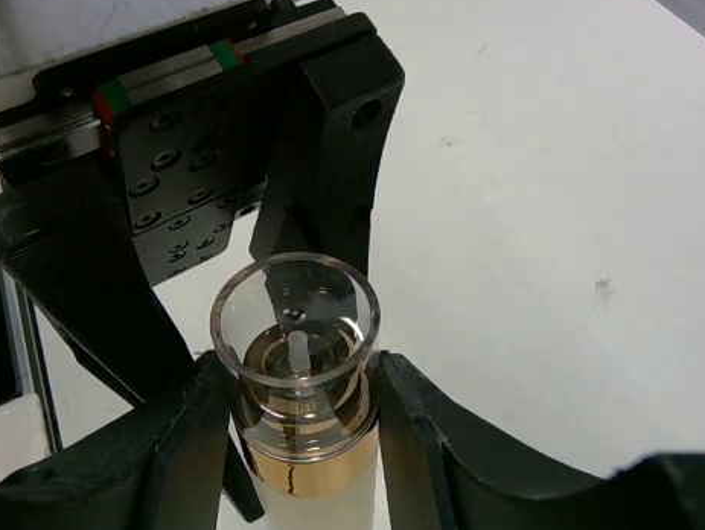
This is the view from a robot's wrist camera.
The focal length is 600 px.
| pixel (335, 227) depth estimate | 15 cm |
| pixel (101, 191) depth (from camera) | 10 cm |
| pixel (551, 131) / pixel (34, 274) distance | 54 cm |
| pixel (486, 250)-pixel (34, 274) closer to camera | pixel (34, 274) |
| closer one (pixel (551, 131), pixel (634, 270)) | pixel (634, 270) |
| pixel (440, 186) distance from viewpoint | 55 cm |
